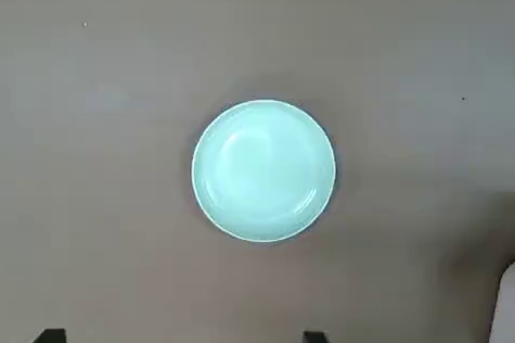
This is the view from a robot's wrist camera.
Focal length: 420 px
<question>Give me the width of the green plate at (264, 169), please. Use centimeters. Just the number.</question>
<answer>20.5</answer>
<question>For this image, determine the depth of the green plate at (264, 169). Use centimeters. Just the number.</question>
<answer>60.8</answer>
